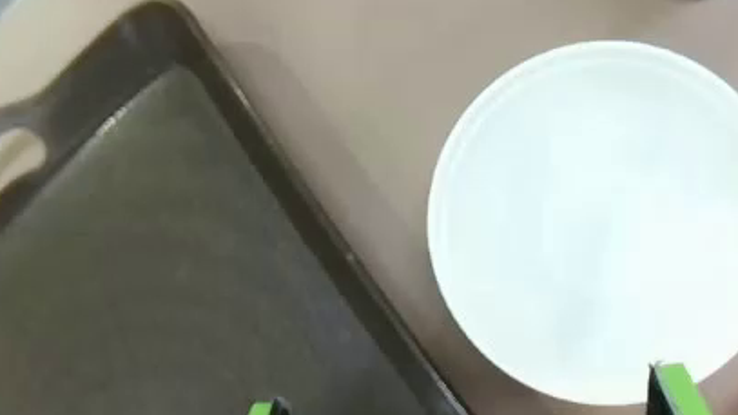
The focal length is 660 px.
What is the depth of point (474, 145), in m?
0.20
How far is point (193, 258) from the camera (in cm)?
25.9
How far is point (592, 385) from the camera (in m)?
0.18
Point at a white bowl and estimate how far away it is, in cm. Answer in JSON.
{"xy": [611, 207], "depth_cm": 19.2}
